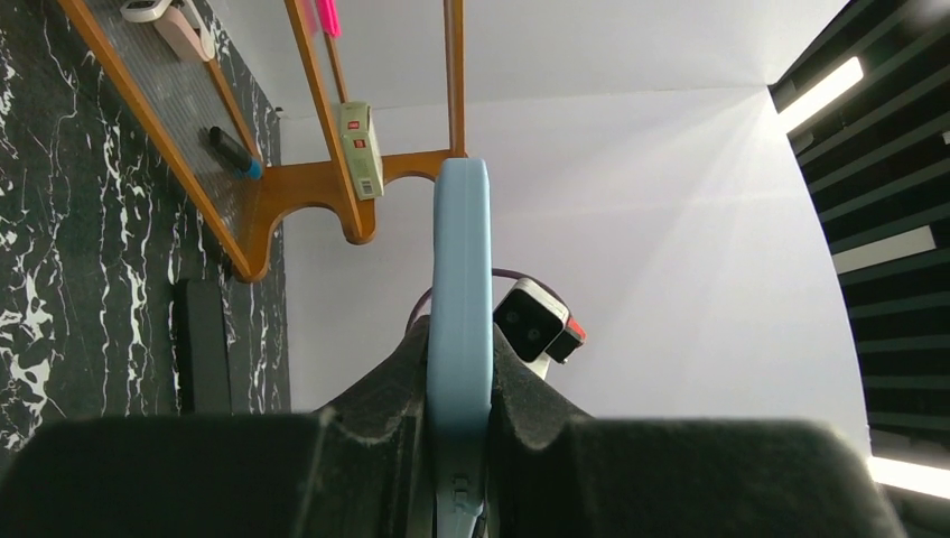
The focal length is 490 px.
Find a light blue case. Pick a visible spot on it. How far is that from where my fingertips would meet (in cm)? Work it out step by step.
Where the fingertips would meet: at (458, 331), depth ~ 14.9 cm
Light blue case: at (459, 280), depth ~ 10.4 cm
Forward = object depth - fingertip depth = 10.4 - 14.9 = -4.5 cm
Right of the fingertips ~ 0.1 cm
Down from the fingertips ~ -1.6 cm
Distance = sqrt(forward**2 + right**2 + down**2) = sqrt((-4.5)**2 + 0.1**2 + (-1.6)**2) = 4.8 cm
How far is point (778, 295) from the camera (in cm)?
87.0
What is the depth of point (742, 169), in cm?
92.3
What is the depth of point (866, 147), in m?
2.286
